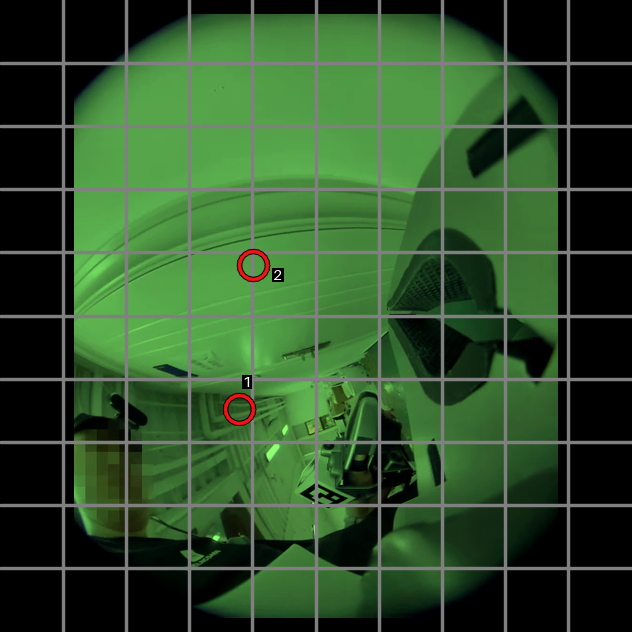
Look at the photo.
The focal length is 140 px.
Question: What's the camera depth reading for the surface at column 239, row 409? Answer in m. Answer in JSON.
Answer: {"answer_m": 2.20}

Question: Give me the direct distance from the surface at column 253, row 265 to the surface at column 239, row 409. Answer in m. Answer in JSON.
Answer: {"answer_m": 2.96}

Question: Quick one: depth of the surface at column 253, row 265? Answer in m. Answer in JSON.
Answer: {"answer_m": 0.31}

